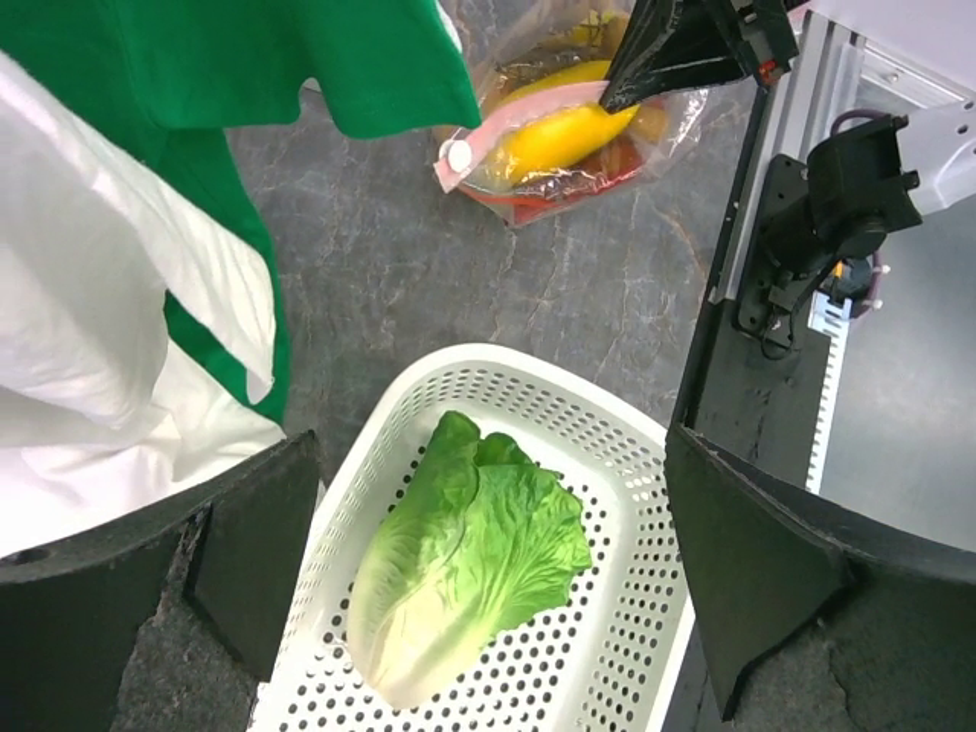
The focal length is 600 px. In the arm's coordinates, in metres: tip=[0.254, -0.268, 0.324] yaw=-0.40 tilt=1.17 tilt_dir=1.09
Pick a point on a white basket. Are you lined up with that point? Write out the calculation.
White basket: at (595, 664)
Where the gripper would land if it went straight down: (429, 499)
Offset right in the image ≈ 0.128 m
Offset up in the image ≈ -0.110 m
Image right, in the arm's axes = (cos(yaw), sin(yaw)) = (cos(-0.40), sin(-0.40)) = (0.921, -0.389)
Image up, in the arm's axes = (-sin(yaw), cos(yaw)) = (0.389, 0.921)
Move = offset right × image right + offset up × image up = 0.128 × (0.921, -0.389) + (-0.110) × (0.389, 0.921) = (0.075, -0.151) m
Goal = tip + move = (0.254, -0.268) + (0.075, -0.151) = (0.329, -0.419) m
Distance to move = √(0.075² + (-0.151)²) = 0.169 m
Lined up (within 0.02 m)? 0.169 ≥ 0.02, so no
